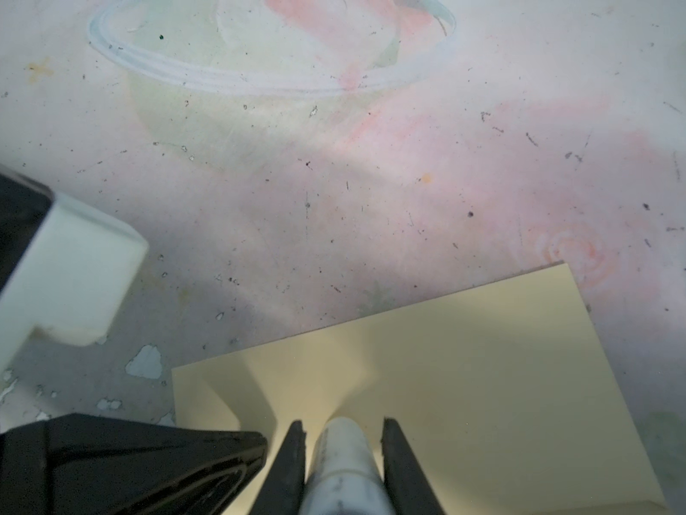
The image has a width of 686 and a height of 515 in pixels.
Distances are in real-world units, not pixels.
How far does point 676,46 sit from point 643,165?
0.087 meters

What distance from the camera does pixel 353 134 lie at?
0.189 metres

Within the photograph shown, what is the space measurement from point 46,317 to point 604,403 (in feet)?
0.706

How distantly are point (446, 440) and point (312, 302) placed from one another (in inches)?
3.69

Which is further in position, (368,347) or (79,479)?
(368,347)

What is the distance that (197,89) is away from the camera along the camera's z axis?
0.208m

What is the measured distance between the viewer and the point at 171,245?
177mm

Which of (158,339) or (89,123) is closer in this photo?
(158,339)

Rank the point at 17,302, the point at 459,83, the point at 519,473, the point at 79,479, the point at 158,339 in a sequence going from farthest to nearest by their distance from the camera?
the point at 459,83 > the point at 158,339 > the point at 519,473 > the point at 79,479 > the point at 17,302

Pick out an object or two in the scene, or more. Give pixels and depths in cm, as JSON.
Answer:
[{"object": "white glue stick", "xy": [341, 464], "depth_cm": 7.3}]

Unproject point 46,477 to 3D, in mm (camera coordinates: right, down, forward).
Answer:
(-83, 57, 78)

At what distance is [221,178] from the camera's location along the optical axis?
18.7cm

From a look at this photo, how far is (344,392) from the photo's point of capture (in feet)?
0.486

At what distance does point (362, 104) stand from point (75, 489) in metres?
0.212

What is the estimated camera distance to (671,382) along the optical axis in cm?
14.1

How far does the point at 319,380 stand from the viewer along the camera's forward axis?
151mm

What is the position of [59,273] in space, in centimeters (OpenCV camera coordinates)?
(-6.3, 0.3, 6.4)

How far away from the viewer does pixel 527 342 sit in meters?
0.150
